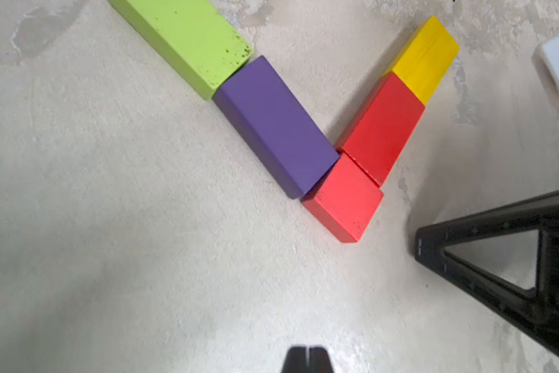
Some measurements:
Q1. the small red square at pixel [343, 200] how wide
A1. 3.1 cm

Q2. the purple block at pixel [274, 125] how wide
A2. 3.2 cm

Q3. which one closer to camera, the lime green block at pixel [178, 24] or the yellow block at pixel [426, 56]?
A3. The lime green block

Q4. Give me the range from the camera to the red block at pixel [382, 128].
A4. 21.1 cm

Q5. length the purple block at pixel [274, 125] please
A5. 6.3 cm

